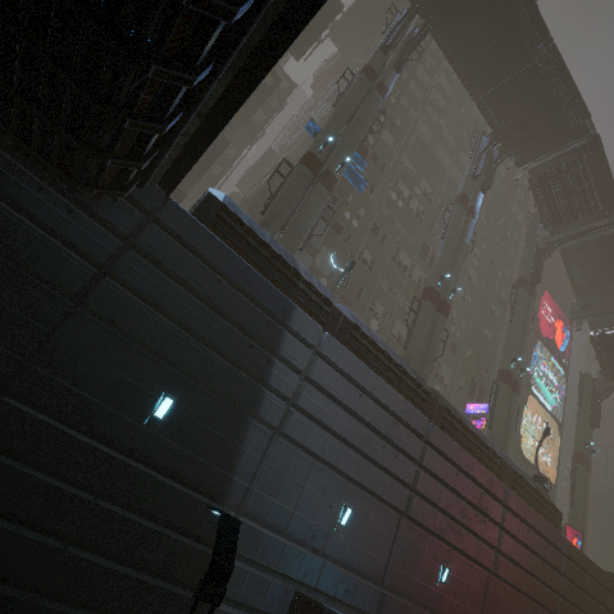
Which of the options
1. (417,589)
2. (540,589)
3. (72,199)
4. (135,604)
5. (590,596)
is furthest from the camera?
(590,596)

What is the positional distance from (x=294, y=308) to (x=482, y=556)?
12756mm

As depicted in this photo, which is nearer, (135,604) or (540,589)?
(135,604)

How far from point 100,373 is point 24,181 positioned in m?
4.39

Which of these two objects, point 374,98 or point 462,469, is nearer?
point 462,469

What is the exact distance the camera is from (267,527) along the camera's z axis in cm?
1098

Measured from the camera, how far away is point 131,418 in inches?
370

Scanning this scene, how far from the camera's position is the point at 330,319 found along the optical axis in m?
14.2

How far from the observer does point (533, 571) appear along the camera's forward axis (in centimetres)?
1759

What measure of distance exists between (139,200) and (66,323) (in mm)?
3495

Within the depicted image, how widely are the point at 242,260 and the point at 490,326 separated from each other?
109 ft

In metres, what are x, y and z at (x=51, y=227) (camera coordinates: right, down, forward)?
(-5.53, -1.69, 9.19)

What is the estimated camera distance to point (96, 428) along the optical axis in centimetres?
895

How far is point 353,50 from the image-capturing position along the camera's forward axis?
55021 mm

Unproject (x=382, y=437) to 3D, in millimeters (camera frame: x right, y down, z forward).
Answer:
(2635, 4564, 13901)

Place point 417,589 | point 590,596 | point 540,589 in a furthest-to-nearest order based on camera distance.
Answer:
point 590,596 > point 540,589 > point 417,589

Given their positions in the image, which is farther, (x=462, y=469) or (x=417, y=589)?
(x=462, y=469)

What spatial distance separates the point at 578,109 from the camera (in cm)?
2974

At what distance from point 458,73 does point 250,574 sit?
113 ft

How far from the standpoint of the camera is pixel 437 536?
14.4m

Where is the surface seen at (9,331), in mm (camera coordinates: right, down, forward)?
(-6022, 520, 8454)

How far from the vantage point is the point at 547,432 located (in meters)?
25.2

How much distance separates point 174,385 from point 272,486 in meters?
3.94
